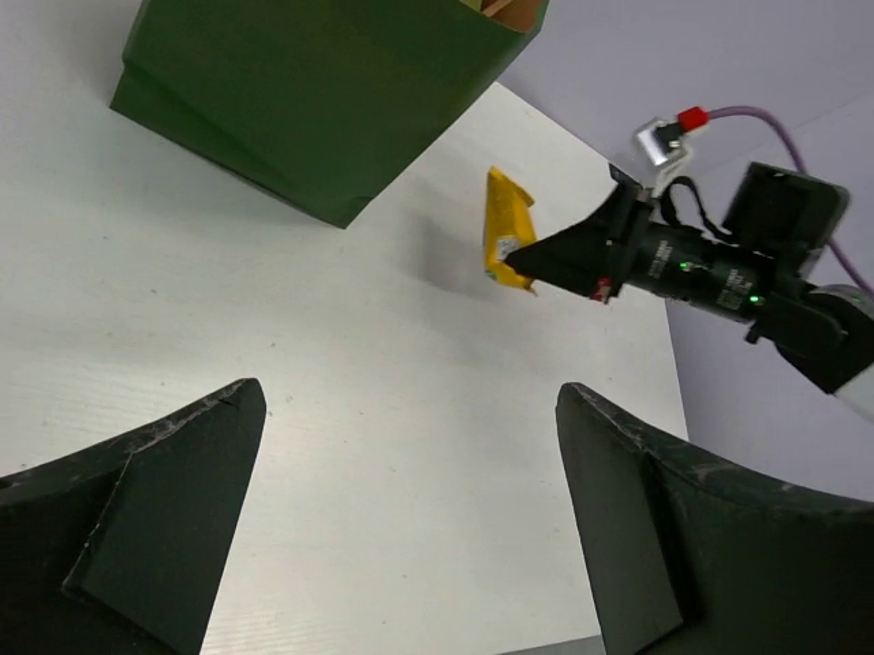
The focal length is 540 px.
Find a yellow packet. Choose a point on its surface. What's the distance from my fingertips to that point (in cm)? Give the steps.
Where the fingertips would meet: pixel (407, 393), depth ≈ 14.9 cm
Yellow packet: pixel (508, 201), depth ≈ 49.2 cm
Forward = object depth - fingertip depth = 49.2 - 14.9 = 34.3 cm
Right of the fingertips ≈ 8.1 cm
Down from the fingertips ≈ -13.7 cm
Straight-line distance = sqrt(forward^2 + right^2 + down^2) = sqrt(34.3^2 + 8.1^2 + (-13.7)^2) = 37.8 cm
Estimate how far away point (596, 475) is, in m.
0.114
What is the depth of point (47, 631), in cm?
7.0
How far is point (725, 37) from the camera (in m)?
0.689
